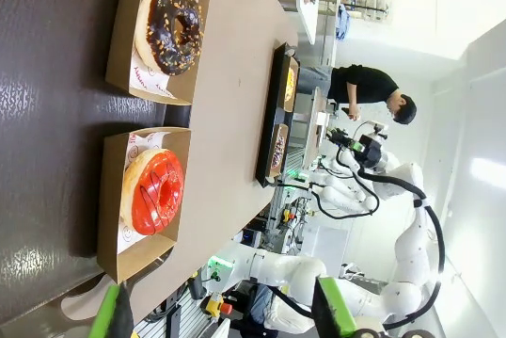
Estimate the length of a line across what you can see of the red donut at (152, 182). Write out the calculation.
Actual span ≈ 9.0 cm
Edge pixels: (149, 235), (155, 148)
Span in pixels = √((155 − 149)² + (235 − 148)²) = 87 px
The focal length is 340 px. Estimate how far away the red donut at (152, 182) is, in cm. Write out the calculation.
Depth = focal length × actual span ÷ span in pixels = 340 × 9.0 ÷ 87 = 35.2 cm
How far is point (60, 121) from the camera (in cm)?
24.3
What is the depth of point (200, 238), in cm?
59.7
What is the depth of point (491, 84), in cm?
249.0
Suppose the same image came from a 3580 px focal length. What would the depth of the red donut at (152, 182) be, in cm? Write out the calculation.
Depth = focal length × actual span ÷ span in pixels = 3580 × 9.0 ÷ 87 = 370.3 cm
